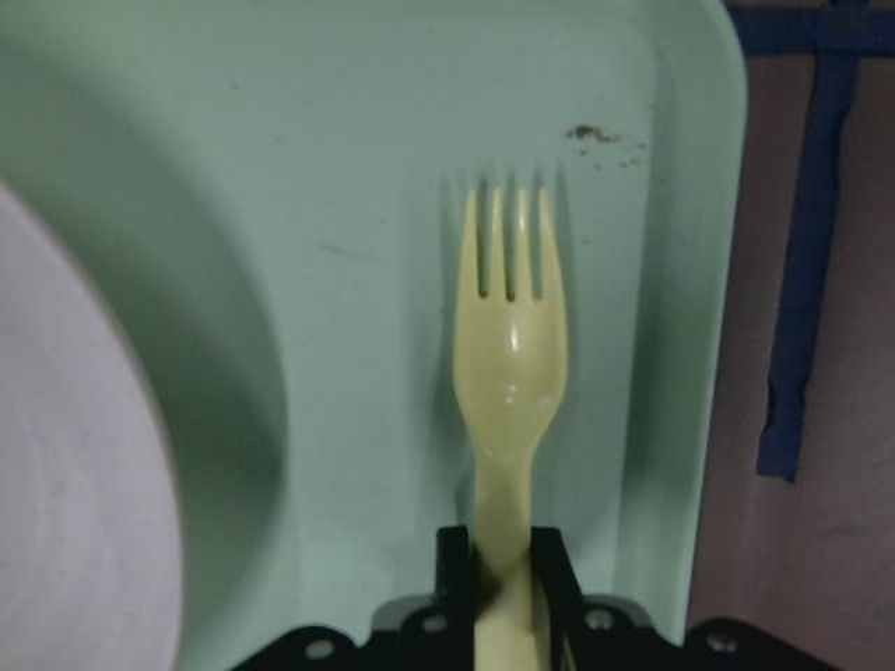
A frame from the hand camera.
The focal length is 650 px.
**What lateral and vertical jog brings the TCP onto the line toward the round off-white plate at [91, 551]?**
Left by 97 millimeters and up by 8 millimeters.

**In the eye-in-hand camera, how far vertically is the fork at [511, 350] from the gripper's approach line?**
Up by 57 millimeters.

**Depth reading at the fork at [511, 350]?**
140 millimeters.

